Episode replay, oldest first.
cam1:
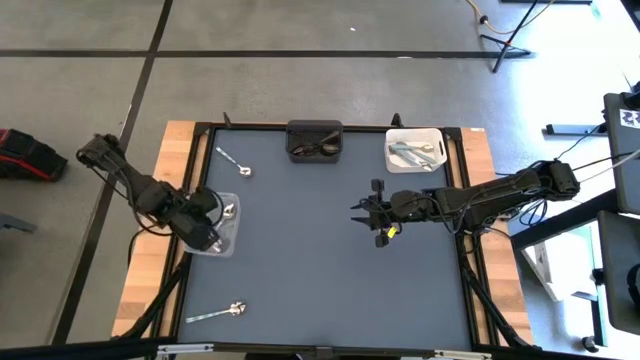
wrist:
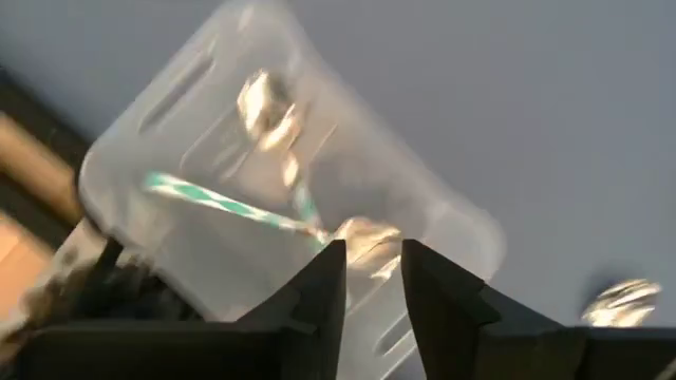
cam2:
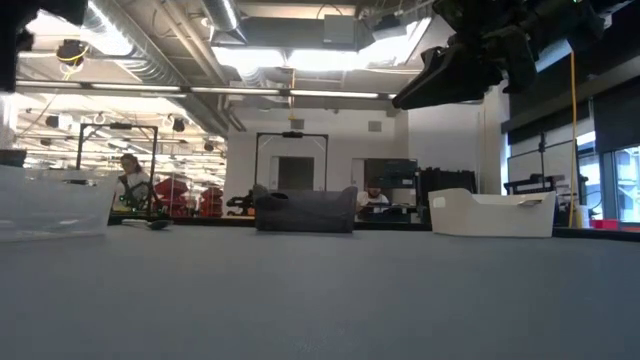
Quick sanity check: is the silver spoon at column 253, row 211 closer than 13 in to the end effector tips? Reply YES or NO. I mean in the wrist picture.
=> YES.
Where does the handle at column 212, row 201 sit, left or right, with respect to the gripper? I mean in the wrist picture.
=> Left.
